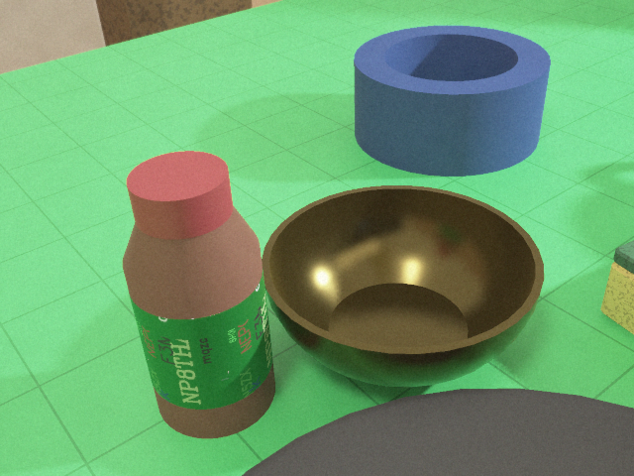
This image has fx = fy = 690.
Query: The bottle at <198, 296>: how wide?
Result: Approx. 4.2 centimeters
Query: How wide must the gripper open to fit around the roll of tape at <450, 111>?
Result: Approx. 10.5 centimeters
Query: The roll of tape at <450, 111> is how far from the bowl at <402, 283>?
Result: Approx. 10.8 centimeters
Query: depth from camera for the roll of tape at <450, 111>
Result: Approx. 35.7 centimeters
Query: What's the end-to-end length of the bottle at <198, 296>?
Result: Approx. 9.9 centimeters
